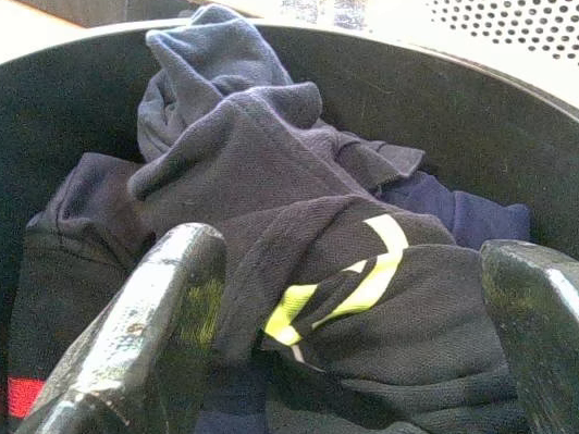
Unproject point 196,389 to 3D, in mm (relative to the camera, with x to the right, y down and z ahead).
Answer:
(-17, 31, 81)

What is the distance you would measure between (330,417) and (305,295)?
0.142 feet

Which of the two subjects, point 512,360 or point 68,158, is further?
point 68,158

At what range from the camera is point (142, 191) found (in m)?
0.197

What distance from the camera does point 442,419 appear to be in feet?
0.445

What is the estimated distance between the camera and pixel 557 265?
0.244ft

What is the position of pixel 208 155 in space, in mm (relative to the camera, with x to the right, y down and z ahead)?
(-33, -26, 184)

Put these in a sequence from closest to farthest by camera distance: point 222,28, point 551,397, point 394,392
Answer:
point 551,397 → point 394,392 → point 222,28

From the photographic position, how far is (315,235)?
16.4cm

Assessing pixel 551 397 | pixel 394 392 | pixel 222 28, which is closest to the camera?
pixel 551 397

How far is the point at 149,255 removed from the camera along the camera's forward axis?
0.083 meters

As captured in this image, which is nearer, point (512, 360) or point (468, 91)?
point (512, 360)

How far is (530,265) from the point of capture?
0.079 meters

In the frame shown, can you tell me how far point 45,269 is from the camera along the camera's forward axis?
0.194 meters

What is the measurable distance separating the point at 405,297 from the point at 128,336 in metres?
0.106

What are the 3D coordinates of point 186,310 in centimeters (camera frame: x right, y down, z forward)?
(-1.7, 1.5, 7.3)

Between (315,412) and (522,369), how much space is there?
9.4 cm

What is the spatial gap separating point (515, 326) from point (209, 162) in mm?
133

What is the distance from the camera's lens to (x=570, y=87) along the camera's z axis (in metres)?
0.268

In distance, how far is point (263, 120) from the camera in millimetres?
181

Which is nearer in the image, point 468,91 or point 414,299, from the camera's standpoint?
point 414,299

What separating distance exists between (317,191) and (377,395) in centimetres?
7.6

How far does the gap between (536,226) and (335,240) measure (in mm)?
143
